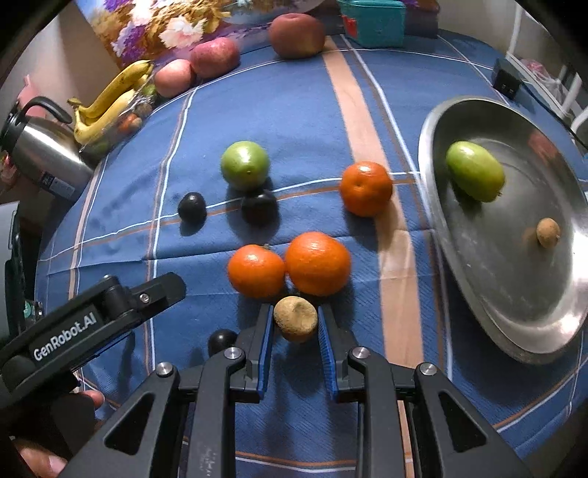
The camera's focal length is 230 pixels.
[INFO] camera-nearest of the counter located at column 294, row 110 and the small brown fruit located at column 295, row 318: The small brown fruit.
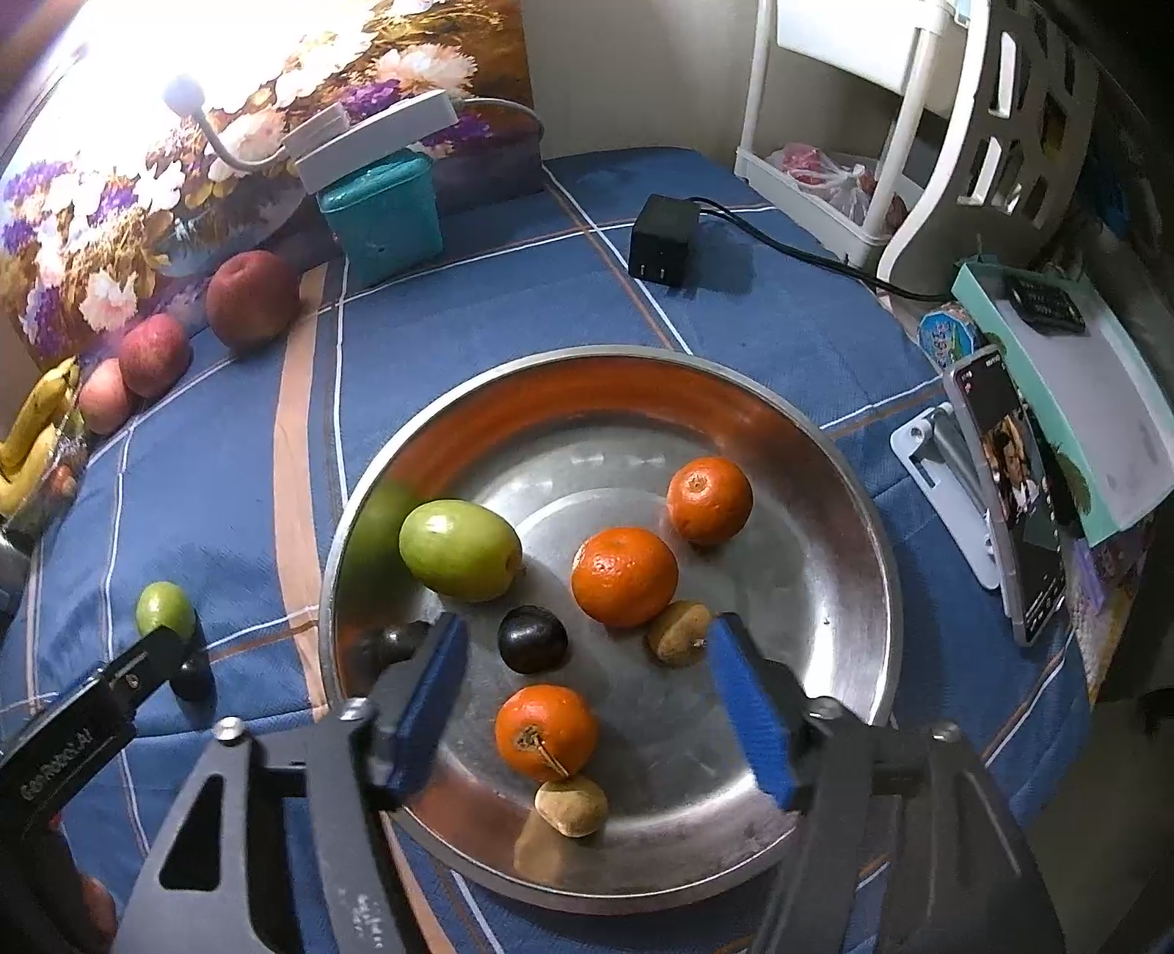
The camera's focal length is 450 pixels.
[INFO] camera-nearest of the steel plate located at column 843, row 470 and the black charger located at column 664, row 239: The steel plate.
